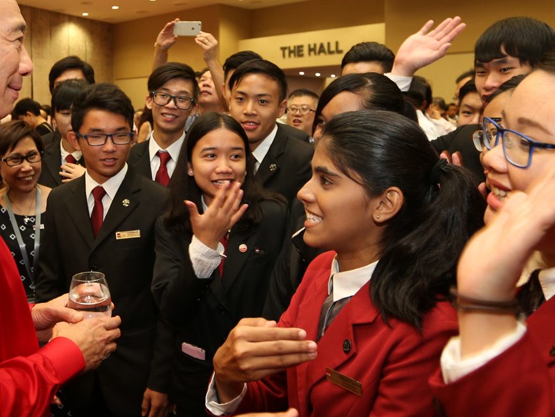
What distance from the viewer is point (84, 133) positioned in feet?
9.13

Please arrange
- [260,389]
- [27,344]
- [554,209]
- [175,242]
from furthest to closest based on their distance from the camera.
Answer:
[175,242] > [260,389] > [27,344] > [554,209]

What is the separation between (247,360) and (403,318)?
36 centimetres

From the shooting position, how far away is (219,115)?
8.32 feet

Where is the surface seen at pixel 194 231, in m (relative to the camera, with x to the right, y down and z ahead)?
(-0.33, 0.08, 2.20)

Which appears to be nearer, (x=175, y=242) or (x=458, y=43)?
(x=175, y=242)

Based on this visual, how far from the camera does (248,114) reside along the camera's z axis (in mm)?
3427

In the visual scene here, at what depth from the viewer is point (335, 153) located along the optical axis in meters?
1.64

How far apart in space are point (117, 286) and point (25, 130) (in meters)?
1.15

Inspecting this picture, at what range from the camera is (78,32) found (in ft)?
52.9

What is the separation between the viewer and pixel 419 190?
166 centimetres

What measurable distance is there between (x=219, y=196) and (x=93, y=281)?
0.68m

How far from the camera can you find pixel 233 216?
2.16m

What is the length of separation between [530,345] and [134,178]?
2155 millimetres

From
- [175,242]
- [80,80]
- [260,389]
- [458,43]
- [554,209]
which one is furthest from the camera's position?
[458,43]

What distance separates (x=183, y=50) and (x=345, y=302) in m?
15.6

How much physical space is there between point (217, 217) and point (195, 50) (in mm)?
14600

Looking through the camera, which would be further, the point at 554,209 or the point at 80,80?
the point at 80,80

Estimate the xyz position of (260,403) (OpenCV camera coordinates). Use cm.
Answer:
(-6, 55, 169)

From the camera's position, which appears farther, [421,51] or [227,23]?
[227,23]

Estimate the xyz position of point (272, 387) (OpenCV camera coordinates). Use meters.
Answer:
(-0.03, 0.52, 1.73)

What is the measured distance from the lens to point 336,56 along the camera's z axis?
1338cm

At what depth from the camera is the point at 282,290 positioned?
2.22 m
